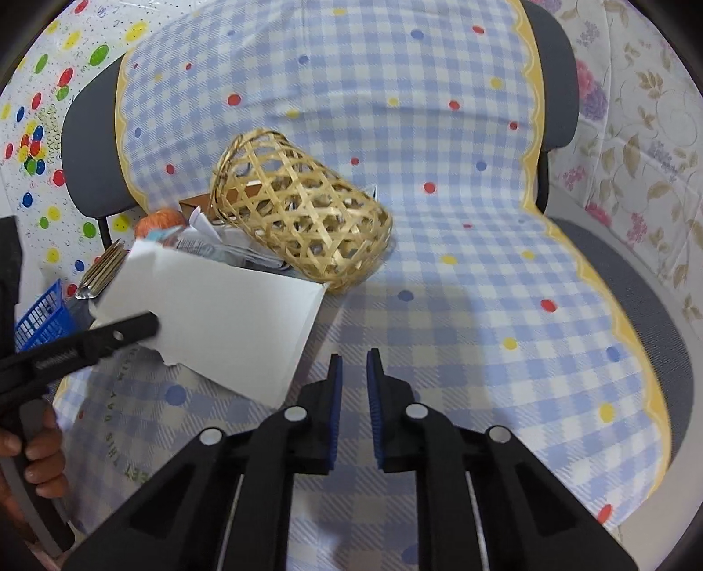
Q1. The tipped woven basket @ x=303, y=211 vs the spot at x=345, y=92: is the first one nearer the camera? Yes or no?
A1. Yes.

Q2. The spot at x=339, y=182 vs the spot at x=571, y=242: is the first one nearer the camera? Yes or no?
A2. Yes.

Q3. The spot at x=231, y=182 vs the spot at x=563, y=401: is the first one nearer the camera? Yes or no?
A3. No.

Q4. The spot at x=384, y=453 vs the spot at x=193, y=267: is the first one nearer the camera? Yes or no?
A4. Yes.

